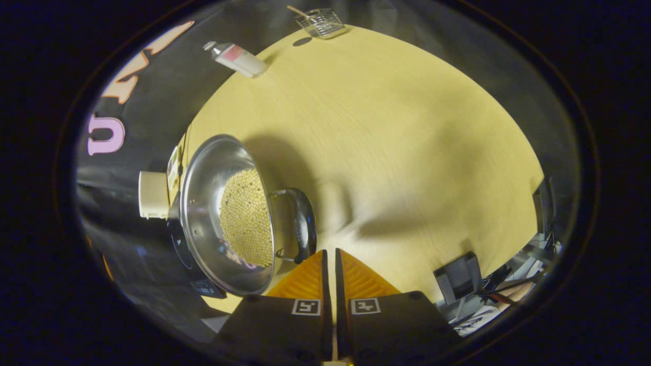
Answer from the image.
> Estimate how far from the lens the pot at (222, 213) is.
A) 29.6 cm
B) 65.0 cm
A
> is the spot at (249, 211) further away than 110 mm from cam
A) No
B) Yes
B
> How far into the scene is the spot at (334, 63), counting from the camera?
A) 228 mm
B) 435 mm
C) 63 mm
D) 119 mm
A
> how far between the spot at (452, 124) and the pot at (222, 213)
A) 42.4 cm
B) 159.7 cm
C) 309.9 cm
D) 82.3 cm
A
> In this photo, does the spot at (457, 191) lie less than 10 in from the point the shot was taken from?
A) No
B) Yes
B
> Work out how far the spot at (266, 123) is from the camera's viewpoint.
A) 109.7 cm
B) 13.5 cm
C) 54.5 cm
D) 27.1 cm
D
